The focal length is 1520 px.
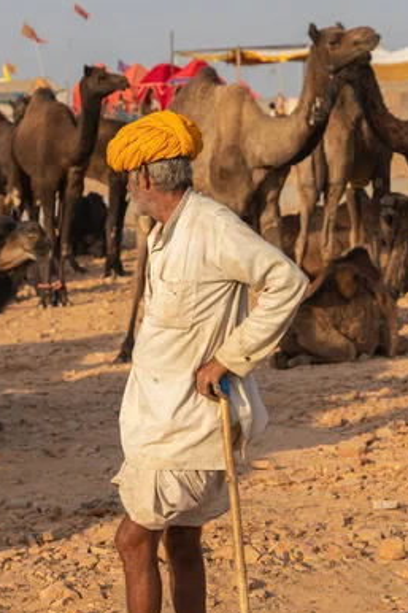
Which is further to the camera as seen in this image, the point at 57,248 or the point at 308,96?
the point at 57,248

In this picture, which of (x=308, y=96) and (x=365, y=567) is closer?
(x=365, y=567)

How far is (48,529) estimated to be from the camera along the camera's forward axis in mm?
7464

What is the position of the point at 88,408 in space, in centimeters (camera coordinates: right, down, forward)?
(-83, 73, 1083)

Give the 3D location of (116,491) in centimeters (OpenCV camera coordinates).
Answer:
(-47, 99, 812)

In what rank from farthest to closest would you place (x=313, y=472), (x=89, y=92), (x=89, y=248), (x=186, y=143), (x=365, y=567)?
(x=89, y=248), (x=89, y=92), (x=313, y=472), (x=365, y=567), (x=186, y=143)

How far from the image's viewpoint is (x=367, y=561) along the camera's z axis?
22.4ft

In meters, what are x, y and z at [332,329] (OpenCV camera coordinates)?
(1.05, 0.19, 12.48)

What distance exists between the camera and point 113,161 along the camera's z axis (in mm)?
4761

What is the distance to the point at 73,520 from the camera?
7662 mm

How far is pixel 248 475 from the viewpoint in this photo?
8.57 meters

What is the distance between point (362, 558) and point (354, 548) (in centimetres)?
15

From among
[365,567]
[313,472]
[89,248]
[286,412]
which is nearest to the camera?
[365,567]

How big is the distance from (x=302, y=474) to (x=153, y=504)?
4.07 m

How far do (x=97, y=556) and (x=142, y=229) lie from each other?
177 inches

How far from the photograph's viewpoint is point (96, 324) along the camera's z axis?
15119 mm

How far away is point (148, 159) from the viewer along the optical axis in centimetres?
473

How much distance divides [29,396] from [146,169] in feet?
22.6

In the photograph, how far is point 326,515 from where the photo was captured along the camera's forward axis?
7.69 metres

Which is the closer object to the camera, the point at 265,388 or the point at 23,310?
the point at 265,388

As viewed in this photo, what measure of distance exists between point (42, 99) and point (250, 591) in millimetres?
12461

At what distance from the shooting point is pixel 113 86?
15845 mm

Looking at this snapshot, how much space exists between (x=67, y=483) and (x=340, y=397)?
2944 mm
